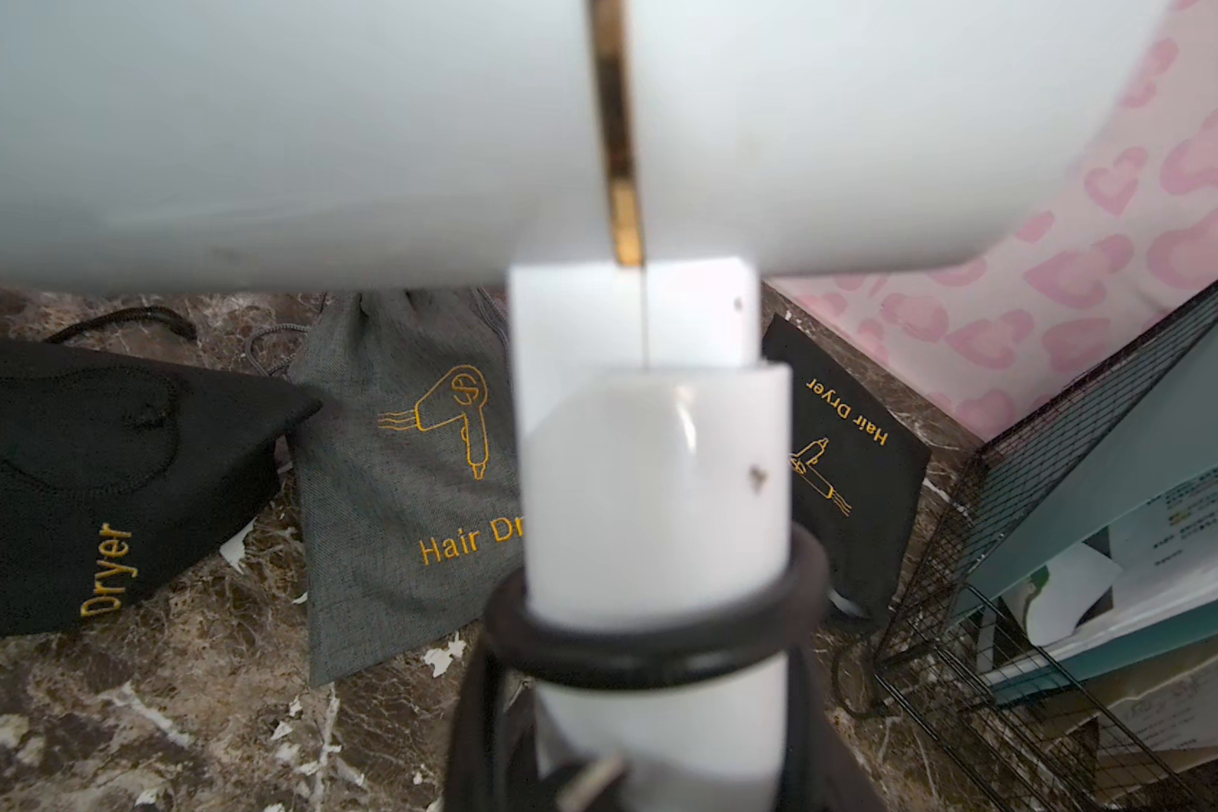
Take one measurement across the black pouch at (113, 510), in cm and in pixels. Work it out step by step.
Physical size: about 10.9 cm
Edges: (113, 355), (113, 612)
Size in the image = 612 - 355 = 257 px
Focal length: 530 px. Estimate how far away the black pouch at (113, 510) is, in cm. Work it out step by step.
Depth = focal length * physical size / size in the image = 530 * 10.9 / 257 = 22.5 cm
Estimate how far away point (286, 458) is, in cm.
33.0
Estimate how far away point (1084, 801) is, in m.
0.391
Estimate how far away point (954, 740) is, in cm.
38.5
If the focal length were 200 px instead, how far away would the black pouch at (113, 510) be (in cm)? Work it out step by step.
Depth = focal length * physical size / size in the image = 200 * 10.9 / 257 = 8.5 cm
